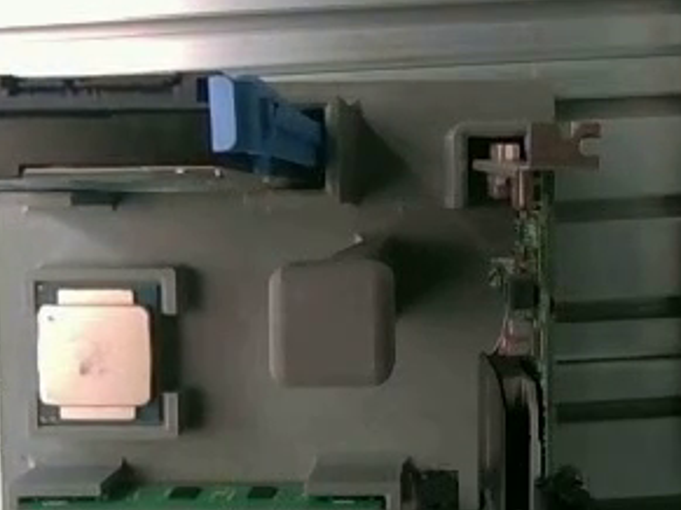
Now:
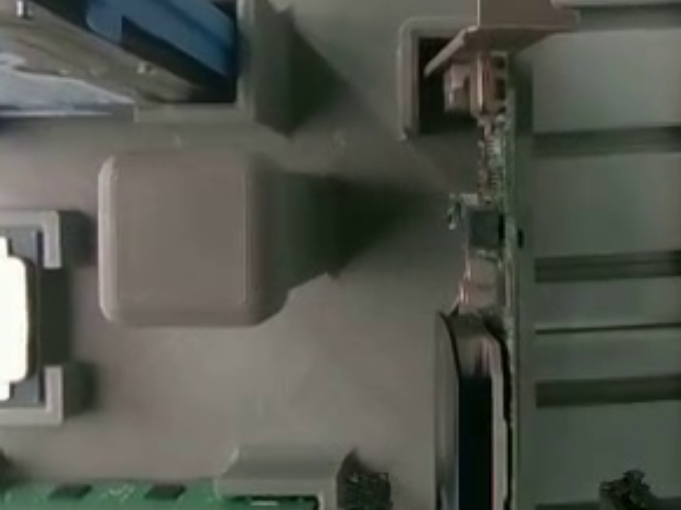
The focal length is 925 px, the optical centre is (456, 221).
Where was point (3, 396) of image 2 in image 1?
[130, 416]
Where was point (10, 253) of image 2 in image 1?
[135, 302]
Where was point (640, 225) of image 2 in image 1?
[640, 276]
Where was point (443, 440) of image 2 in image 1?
[489, 455]
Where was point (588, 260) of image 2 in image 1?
[598, 304]
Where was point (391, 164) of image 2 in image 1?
[440, 228]
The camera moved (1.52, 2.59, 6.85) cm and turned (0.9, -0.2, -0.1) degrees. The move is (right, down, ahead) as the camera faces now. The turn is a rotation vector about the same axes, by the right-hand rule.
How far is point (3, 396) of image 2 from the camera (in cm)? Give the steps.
In image 1: (130, 416)
Lens distortion: small
Corrected for the turn = (130, 416) rotated by (-0.9, 0.2, 0.1) degrees = (132, 430)
Disparity in x = 132 - 3 = 129 px
Pixels from centre = 132 - 456 = -324 px
Depth = (focal length · move right - pixels from centre · move ahead) / disparity = (925 · 1.52 - (-324) · 6.85) / 129 = (1406 - (-2219.4)) / 129 = 3625.4 / 129 = 28.1 cm
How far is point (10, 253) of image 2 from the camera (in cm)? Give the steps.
In image 1: (135, 302)
Lens distortion: small
Corrected for the turn = (135, 302) rotated by (-0.9, 0.2, 0.1) degrees = (138, 316)
Disparity in x = 138 - 10 = 128 px
Pixels from centre = 138 - 456 = -318 px
Depth = (focal length · move right - pixels from centre · move ahead) / disparity = (925 · 1.52 - (-318) · 6.85) / 128 = (1406 - (-2178.3)) / 128 = 3584.3 / 128 = 28.0 cm
